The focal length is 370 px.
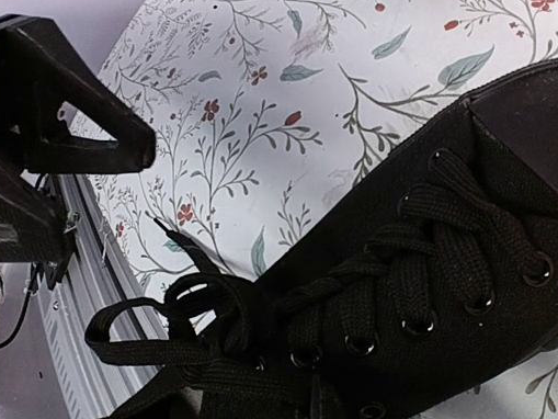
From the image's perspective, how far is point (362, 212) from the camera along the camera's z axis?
12.4 centimetres

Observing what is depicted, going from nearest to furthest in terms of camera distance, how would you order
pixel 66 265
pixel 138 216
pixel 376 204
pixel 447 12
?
1. pixel 376 204
2. pixel 447 12
3. pixel 138 216
4. pixel 66 265

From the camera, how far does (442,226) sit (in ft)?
0.30

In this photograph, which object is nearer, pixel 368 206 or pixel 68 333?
pixel 368 206

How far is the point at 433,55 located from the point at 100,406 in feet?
1.09

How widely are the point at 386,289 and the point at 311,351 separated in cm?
2.6

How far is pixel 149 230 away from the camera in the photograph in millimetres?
265

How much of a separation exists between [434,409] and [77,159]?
0.553 feet

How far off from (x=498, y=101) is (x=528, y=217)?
0.04m

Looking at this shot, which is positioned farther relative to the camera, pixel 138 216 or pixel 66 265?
pixel 66 265

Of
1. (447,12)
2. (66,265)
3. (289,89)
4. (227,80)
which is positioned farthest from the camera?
(66,265)

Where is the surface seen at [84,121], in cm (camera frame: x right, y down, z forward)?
(-26.6, -11.8, 45.4)

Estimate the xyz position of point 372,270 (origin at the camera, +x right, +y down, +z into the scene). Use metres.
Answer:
(0.025, 0.016, 0.096)

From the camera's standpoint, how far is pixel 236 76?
10.02 inches

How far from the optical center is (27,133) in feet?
0.44

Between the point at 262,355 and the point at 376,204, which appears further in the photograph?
the point at 376,204

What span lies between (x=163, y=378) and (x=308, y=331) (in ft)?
0.24

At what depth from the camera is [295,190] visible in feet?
0.62

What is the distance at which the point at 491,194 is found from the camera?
0.09m

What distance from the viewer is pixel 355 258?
10.4cm

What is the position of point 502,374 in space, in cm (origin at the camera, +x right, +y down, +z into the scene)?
(7.8, 5.9, 10.6)

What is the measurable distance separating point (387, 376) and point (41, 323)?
43.3 centimetres

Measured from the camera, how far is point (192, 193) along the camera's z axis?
0.24m
